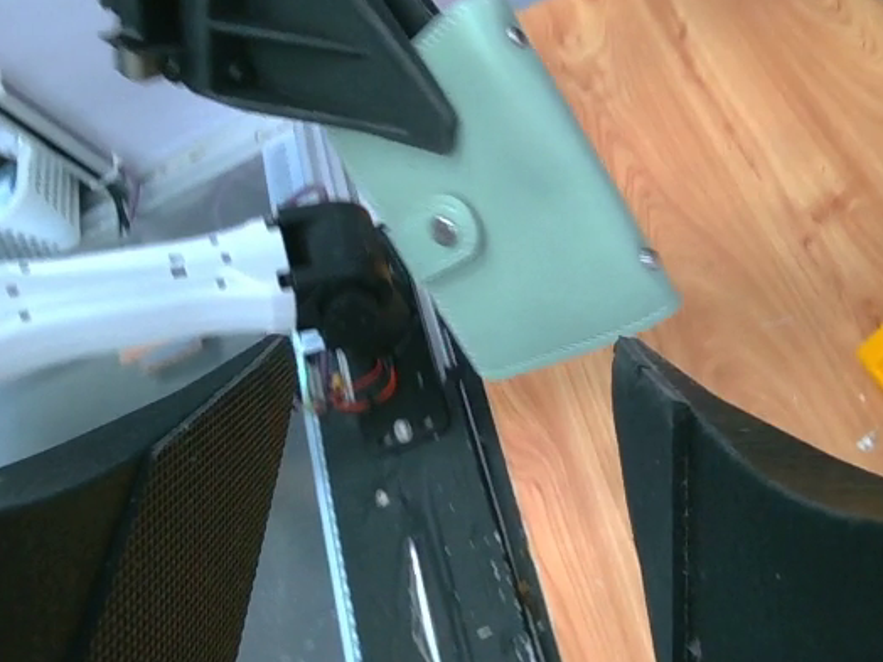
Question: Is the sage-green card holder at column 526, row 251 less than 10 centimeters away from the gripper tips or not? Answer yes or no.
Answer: Yes

